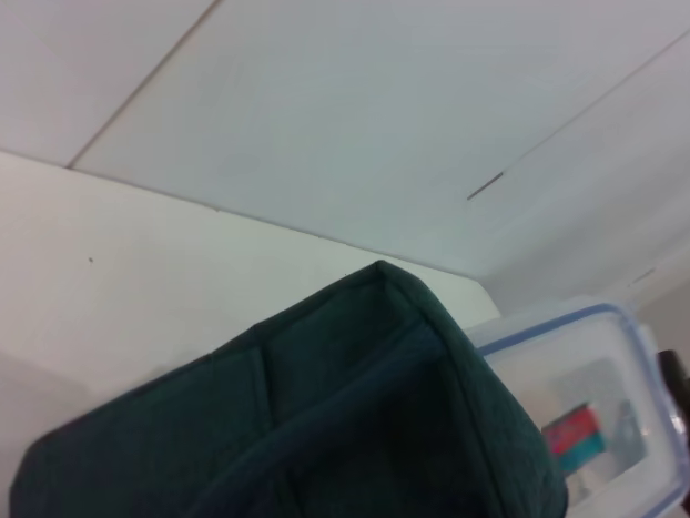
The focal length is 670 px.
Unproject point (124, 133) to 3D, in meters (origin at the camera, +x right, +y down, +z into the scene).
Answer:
(-0.130, -0.074, 0.402)

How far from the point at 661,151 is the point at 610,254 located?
0.300 meters

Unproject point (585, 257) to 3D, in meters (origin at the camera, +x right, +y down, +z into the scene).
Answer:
(0.353, -0.002, 1.002)

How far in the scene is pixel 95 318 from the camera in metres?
0.362

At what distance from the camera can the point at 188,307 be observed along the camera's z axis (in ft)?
1.391

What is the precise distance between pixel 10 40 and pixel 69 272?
120mm

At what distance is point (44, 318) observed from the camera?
0.336 m

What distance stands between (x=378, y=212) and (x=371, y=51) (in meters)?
0.210

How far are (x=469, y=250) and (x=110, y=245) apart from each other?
1.582 ft

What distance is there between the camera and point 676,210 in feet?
3.219

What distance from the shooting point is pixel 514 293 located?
1013 millimetres

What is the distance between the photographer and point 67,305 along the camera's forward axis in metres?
0.351

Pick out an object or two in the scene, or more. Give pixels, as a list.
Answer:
- box (590, 424)

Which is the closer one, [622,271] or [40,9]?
[40,9]

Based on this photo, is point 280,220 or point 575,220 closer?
point 280,220

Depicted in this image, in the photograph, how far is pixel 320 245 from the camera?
0.609 meters

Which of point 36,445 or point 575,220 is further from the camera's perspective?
point 575,220

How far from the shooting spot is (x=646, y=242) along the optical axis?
1061 mm
